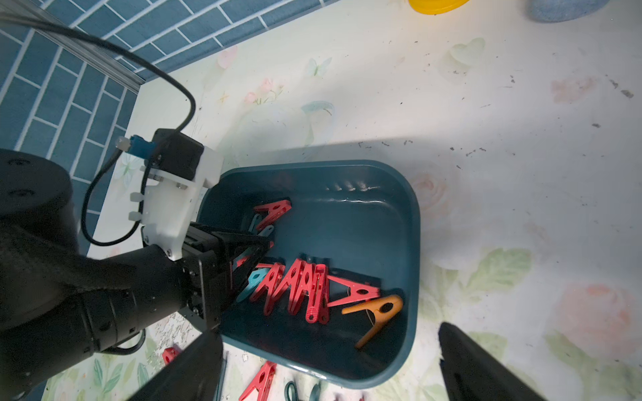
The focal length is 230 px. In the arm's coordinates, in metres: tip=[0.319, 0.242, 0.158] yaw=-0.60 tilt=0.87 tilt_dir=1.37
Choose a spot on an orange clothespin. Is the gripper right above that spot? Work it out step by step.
Orange clothespin: at (373, 305)
Going straight down, the gripper lands at: (384, 310)
Error right in the image ≈ -0.010 m
Error up in the image ≈ 0.004 m
Image right, in the arm's axes = (cos(yaw), sin(yaw)) = (cos(-0.60), sin(-0.60)) = (0.825, -0.565)
Image up, in the arm's axes = (-sin(yaw), cos(yaw)) = (0.565, 0.825)
Move = error right × image right + error up × image up = -0.010 × (0.825, -0.565) + 0.004 × (0.565, 0.825) = (-0.006, 0.009) m
Goal = tip + move = (0.319, 0.242) + (-0.006, 0.009) = (0.313, 0.251) m
Length of the move = √((-0.006)² + 0.009²) = 0.011 m
Lined up (within 0.02 m)? 0.011 < 0.02, so yes
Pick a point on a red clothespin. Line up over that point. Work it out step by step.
Red clothespin: at (261, 382)
Going straight down, the gripper lands at: (384, 310)
Error right in the image ≈ -0.137 m
Error up in the image ≈ -0.073 m
Image right, in the arm's axes = (cos(yaw), sin(yaw)) = (cos(-0.60), sin(-0.60)) = (0.825, -0.565)
Image up, in the arm's axes = (-sin(yaw), cos(yaw)) = (0.565, 0.825)
Move = error right × image right + error up × image up = -0.137 × (0.825, -0.565) + (-0.073) × (0.565, 0.825) = (-0.154, 0.017) m
Goal = tip + move = (0.319, 0.242) + (-0.154, 0.017) = (0.165, 0.259) m
Length of the move = √((-0.154)² + 0.017²) = 0.155 m
Lined up before the move (within 0.02 m)? 0.155 ≥ 0.02, so no
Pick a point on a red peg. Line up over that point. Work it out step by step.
Red peg: at (277, 208)
Going straight down, the gripper lands at: (384, 310)
Error right in the image ≈ -0.129 m
Error up in the image ≈ 0.111 m
Image right, in the arm's axes = (cos(yaw), sin(yaw)) = (cos(-0.60), sin(-0.60)) = (0.825, -0.565)
Image up, in the arm's axes = (-sin(yaw), cos(yaw)) = (0.565, 0.825)
Move = error right × image right + error up × image up = -0.129 × (0.825, -0.565) + 0.111 × (0.565, 0.825) = (-0.044, 0.164) m
Goal = tip + move = (0.319, 0.242) + (-0.044, 0.164) = (0.275, 0.406) m
Length of the move = √((-0.044)² + 0.164²) = 0.170 m
Lined up before the move (within 0.02 m)? 0.170 ≥ 0.02, so no
